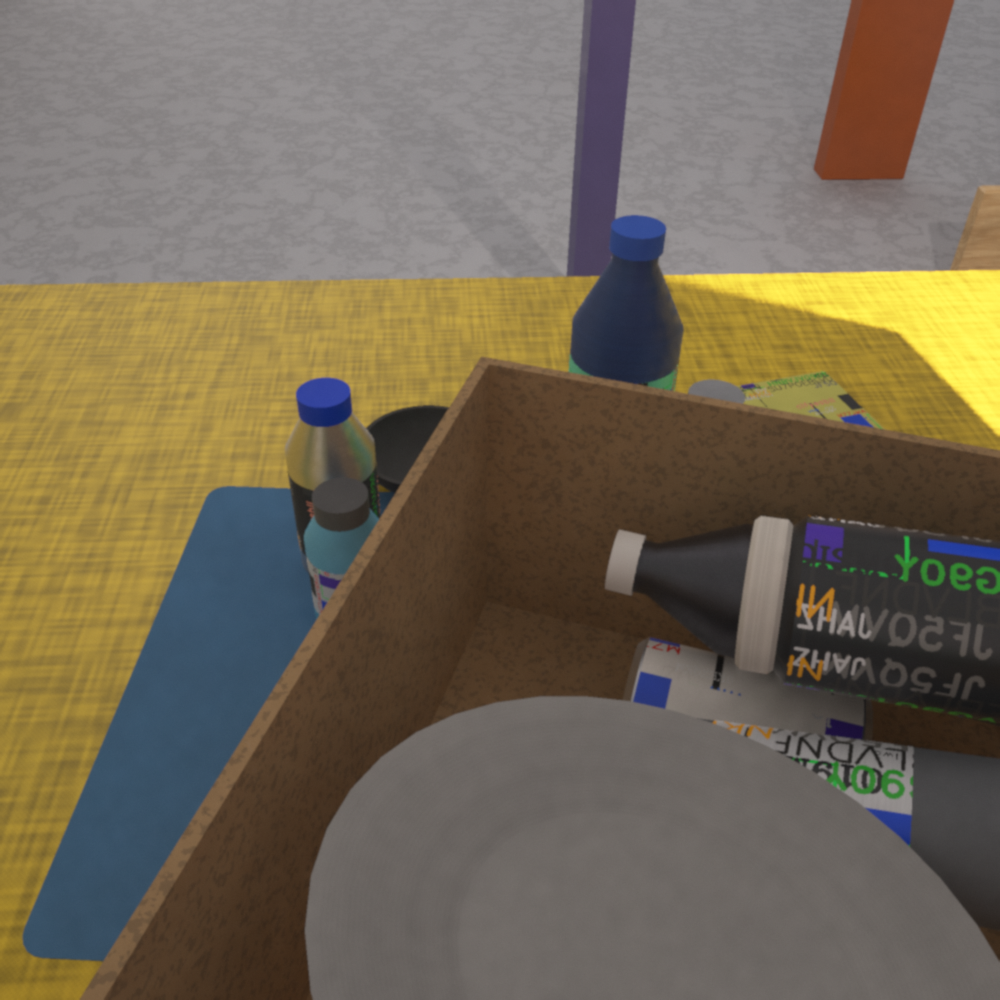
I need to know which of the jar located at x=874, y=613 and pixel x=315, y=267 is farther from the camera.
pixel x=315, y=267
am i right that pixel x=726, y=710 is further from camera than pixel x=173, y=380
True or false?
False
Which object lies further away from the lens, pixel x=638, y=99 or pixel x=353, y=606?
pixel x=638, y=99
